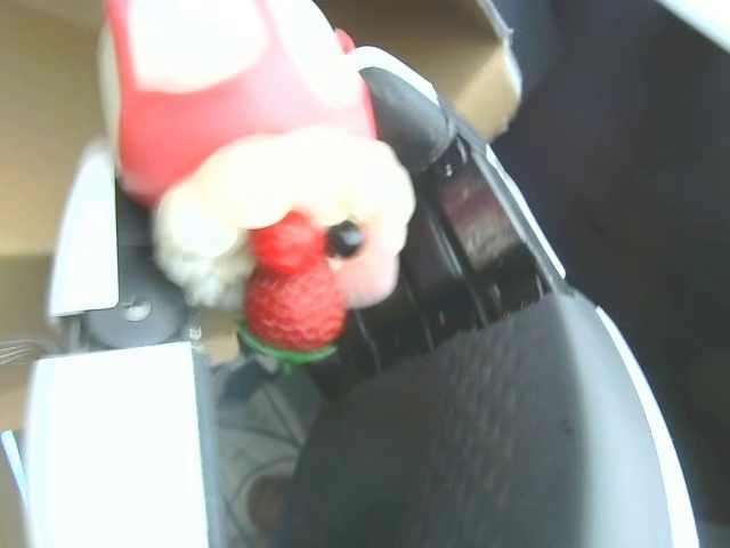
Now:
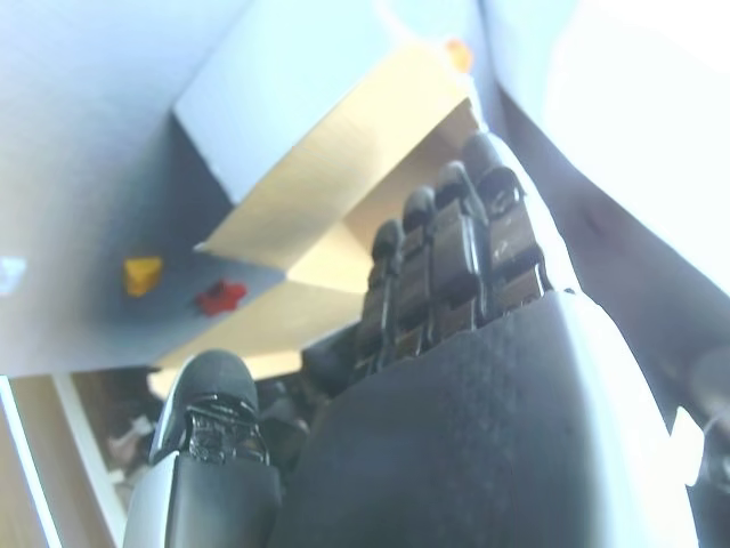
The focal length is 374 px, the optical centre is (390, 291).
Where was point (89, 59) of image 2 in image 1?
out of view
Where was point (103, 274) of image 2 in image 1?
out of view
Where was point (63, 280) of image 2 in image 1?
out of view
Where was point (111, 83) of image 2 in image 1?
out of view
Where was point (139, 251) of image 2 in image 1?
out of view
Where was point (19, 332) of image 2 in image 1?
out of view
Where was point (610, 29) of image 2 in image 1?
out of view
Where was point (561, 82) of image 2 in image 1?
out of view
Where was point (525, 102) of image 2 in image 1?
out of view
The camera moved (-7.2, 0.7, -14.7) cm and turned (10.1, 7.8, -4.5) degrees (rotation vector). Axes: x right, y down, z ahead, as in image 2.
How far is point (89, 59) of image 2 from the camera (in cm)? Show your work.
In image 1: out of view, so can't triangulate
Depth by eye ≈ 22.0 cm
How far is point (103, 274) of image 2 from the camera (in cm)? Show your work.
In image 1: out of view, so can't triangulate
Depth by eye ≈ 35.4 cm
